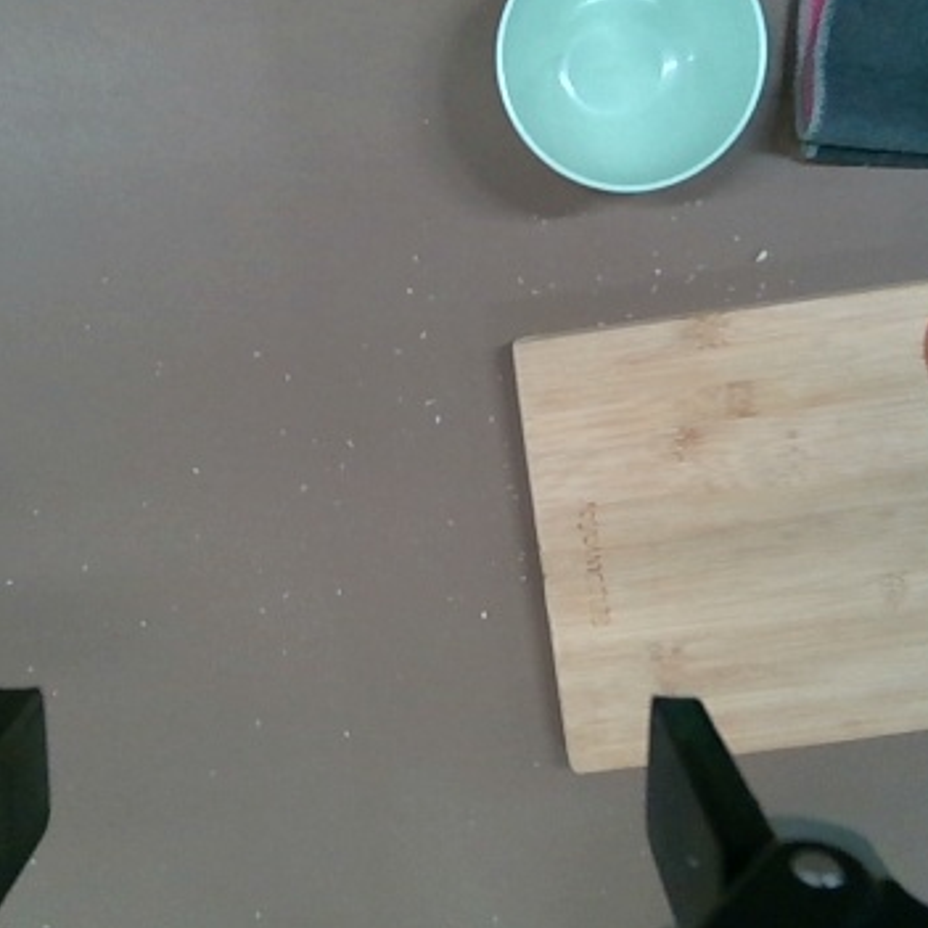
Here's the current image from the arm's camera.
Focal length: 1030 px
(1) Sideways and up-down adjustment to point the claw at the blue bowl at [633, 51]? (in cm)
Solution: 11.4 cm right, 16.3 cm up
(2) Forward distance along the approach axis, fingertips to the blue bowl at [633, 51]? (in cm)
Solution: About 34.7 cm
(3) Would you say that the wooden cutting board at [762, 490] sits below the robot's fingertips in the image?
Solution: No
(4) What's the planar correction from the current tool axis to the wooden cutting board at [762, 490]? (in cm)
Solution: 18.7 cm right, 5.4 cm down
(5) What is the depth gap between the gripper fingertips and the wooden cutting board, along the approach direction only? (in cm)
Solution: About 35.3 cm
